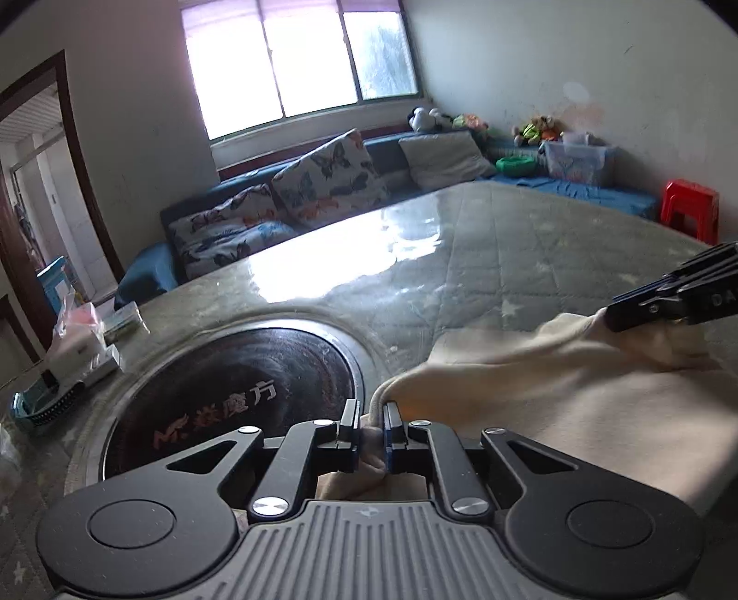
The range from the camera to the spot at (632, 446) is 136 mm.
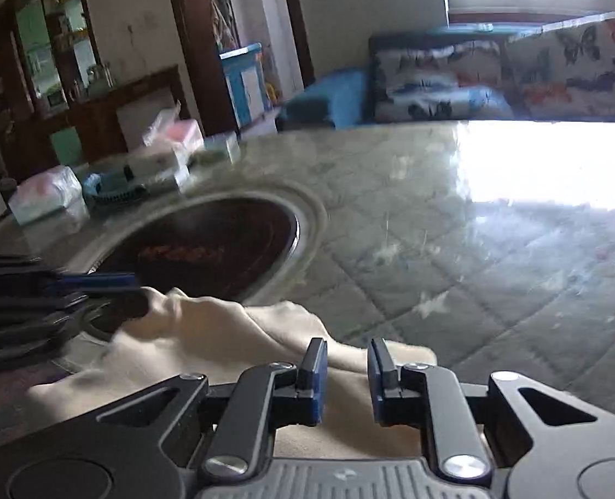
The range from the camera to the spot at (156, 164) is 577 mm.
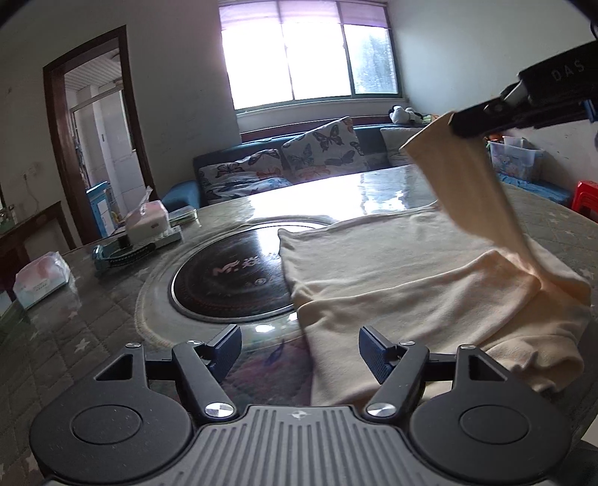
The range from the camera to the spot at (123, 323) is 273 mm.
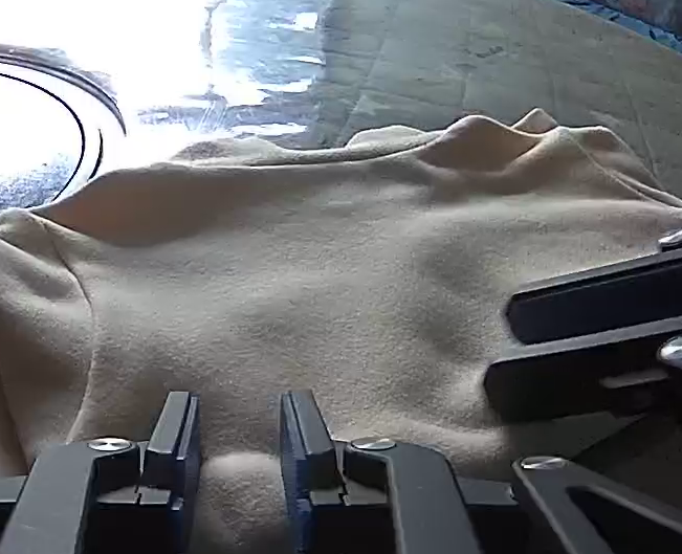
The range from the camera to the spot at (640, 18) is 2031 mm.
